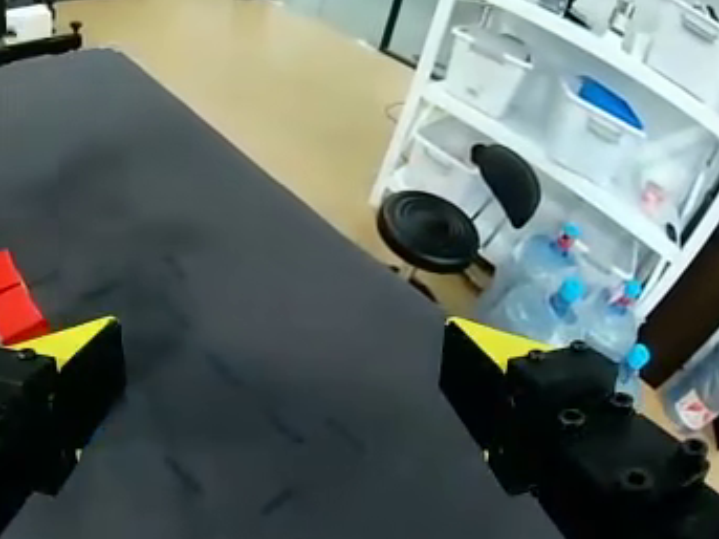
distance from camera to point <288, 63>	261 cm.
viewer distance to point <334, 70>	275 cm.
depth at point <453, 149>	161 cm.
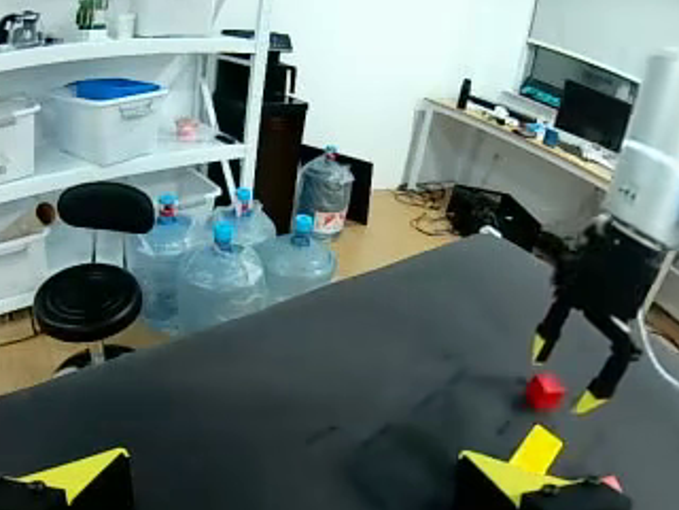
distance from camera to point <3, 457>	28 cm.
viewer distance to point <236, 457>	35 cm.
depth at point <126, 120>	124 cm.
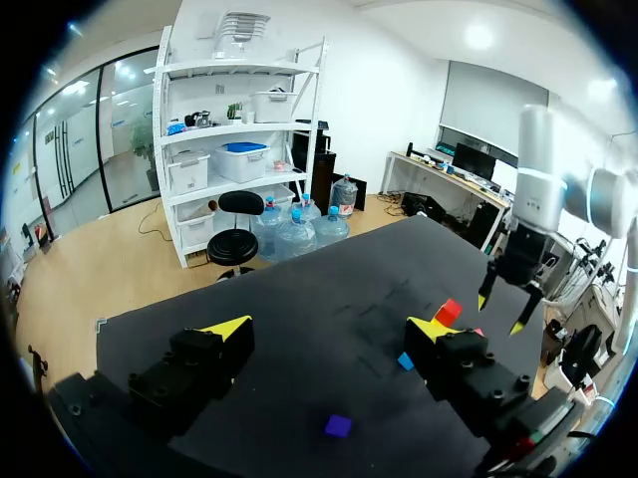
distance from camera to point <291, 156>	181 cm.
viewer distance to point <435, 138>	266 cm.
depth at point <347, 80>	168 cm.
